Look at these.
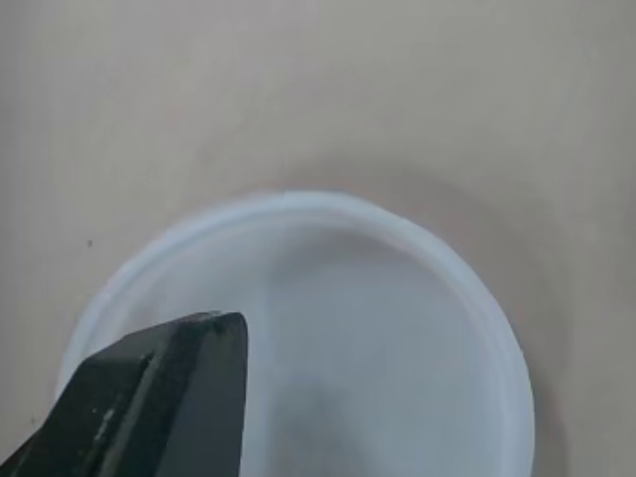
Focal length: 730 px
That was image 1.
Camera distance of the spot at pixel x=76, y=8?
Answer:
5.1 in
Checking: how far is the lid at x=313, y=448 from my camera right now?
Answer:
4.2 in
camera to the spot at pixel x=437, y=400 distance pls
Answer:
4.2 in
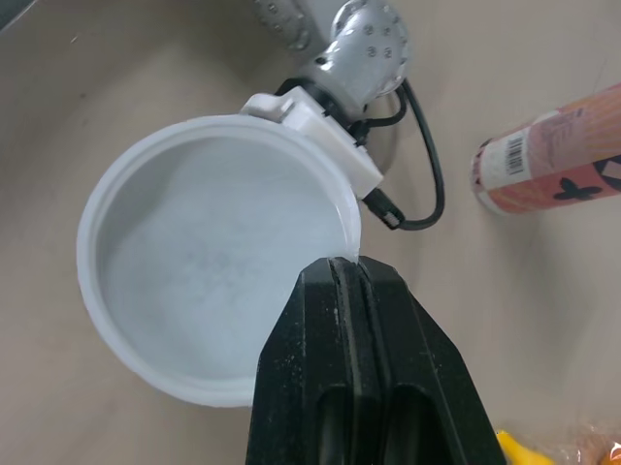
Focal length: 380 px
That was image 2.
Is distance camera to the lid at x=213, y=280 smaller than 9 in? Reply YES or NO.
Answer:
YES
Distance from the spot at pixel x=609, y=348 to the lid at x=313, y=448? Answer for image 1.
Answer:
1.9 in
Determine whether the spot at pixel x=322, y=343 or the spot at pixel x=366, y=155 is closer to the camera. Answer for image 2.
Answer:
The spot at pixel x=322, y=343
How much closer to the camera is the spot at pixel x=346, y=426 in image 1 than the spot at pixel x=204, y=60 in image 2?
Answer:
5.4 in
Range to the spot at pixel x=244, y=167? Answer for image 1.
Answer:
4.7 in
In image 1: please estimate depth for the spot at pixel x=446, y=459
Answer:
4.2 in
